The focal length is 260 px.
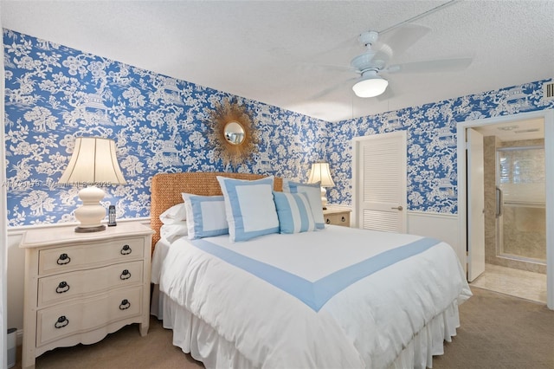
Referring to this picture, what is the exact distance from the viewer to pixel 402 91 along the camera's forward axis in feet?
10.0

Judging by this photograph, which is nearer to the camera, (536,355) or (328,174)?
(536,355)

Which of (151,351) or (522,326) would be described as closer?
(151,351)

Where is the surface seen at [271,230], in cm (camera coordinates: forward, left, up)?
(224, 5, -39)

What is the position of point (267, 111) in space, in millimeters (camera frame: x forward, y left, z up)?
(3568, 134, 988)

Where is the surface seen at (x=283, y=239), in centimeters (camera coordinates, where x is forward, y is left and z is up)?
(207, -5, -43)

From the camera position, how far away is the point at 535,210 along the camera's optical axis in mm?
4258

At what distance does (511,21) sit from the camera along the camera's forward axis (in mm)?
1731

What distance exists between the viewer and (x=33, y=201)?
202cm

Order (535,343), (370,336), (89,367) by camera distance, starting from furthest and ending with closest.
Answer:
(535,343) → (89,367) → (370,336)

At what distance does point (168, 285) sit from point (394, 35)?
246 centimetres

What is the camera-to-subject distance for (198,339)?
5.70 ft

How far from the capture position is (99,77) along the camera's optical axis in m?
2.29

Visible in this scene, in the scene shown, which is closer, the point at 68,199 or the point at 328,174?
the point at 68,199

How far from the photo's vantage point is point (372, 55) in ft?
6.36

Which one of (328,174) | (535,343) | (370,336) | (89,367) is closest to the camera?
(370,336)

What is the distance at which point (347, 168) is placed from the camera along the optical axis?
14.3ft

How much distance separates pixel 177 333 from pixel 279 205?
126 cm

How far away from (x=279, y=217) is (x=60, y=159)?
1.85 meters

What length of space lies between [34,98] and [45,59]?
32 centimetres

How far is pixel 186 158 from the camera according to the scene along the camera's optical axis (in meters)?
2.82

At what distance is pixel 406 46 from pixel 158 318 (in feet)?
10.00

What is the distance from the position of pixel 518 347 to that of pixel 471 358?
48cm
